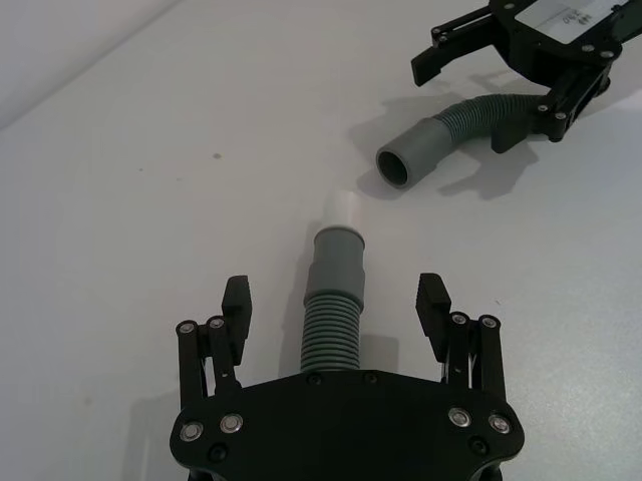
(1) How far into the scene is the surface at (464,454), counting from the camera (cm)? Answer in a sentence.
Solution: The distance between the lens and the surface at (464,454) is 8.8 cm.
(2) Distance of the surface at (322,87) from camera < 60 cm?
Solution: Yes
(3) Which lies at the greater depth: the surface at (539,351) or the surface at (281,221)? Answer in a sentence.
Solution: Of the surface at (539,351) and the surface at (281,221), the one farther from the camera is the surface at (281,221).
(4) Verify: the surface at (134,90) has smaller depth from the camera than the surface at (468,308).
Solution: No
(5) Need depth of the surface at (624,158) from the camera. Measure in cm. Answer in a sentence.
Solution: The range from the camera to the surface at (624,158) is 29.5 cm.
